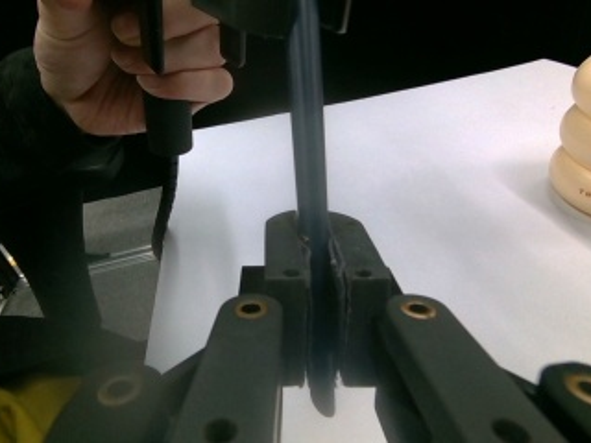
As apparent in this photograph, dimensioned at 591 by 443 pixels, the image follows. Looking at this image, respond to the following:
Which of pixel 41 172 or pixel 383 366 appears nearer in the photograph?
pixel 383 366

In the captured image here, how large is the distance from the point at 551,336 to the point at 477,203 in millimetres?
126

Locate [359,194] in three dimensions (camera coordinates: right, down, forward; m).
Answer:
(0.056, -0.024, 0.357)

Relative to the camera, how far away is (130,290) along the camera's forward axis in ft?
4.158

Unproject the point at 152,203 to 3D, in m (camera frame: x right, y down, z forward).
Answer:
(-0.623, -0.076, 1.711)

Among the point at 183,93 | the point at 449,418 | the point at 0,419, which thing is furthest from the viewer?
the point at 0,419

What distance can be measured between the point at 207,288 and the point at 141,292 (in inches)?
42.23

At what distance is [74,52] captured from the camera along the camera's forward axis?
0.593 feet

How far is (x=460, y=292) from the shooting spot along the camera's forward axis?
25.5 cm

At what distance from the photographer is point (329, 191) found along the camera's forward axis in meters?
0.368

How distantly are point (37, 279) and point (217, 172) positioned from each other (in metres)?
0.229

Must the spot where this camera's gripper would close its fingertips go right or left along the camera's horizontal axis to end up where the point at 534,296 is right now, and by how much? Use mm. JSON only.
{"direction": "right", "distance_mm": 139}

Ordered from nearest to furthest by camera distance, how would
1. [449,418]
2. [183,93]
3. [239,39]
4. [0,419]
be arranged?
[449,418], [239,39], [183,93], [0,419]

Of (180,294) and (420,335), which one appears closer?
(420,335)

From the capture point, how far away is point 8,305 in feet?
4.112

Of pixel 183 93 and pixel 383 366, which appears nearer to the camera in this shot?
pixel 383 366

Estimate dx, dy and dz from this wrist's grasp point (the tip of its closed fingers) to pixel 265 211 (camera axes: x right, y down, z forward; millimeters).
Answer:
(-30, -15, 244)

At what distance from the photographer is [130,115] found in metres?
0.213

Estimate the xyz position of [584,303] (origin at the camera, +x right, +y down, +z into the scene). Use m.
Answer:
(0.165, 0.047, 0.237)

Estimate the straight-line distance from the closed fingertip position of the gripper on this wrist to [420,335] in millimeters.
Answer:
52

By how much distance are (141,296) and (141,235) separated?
0.359 metres

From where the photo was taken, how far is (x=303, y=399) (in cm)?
21.2

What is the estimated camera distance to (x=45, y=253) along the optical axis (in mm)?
406

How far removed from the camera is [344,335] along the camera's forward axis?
3.16 inches

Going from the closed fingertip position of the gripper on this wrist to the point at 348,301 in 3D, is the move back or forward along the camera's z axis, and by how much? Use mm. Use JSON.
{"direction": "back", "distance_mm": 35}

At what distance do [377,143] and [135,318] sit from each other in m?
0.996

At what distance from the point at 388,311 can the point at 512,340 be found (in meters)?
0.190
